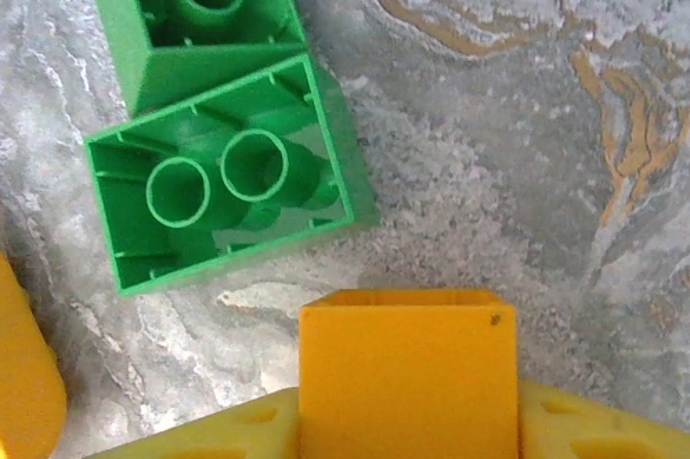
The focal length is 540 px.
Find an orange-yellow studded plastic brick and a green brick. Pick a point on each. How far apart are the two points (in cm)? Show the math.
Orange-yellow studded plastic brick: pixel (10, 382), depth ≈ 11.0 cm
Green brick: pixel (246, 170), depth ≈ 10.4 cm
Offset across the image ≈ 6.7 cm
Depth offset = 11.0 - 10.4 = 0.6 cm
Total distance = √(offset across the image² + depth offset²) = √(6.7² + 0.6²) = 6.7 cm
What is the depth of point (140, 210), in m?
0.107
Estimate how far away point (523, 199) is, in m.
0.109
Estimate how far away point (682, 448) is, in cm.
6.7
